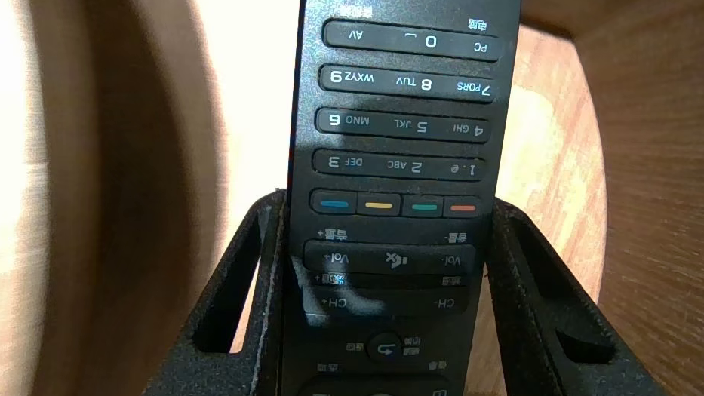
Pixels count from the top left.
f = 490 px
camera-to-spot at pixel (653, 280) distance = 16.0 cm
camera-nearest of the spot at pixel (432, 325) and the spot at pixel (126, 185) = The spot at pixel (432, 325)
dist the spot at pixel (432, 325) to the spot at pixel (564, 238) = 11.5 cm
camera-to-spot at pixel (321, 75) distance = 8.8 cm
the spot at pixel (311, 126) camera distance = 9.0 cm
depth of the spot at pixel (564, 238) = 18.9 cm
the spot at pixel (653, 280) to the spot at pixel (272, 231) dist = 13.6 cm
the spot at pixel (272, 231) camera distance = 8.9 cm
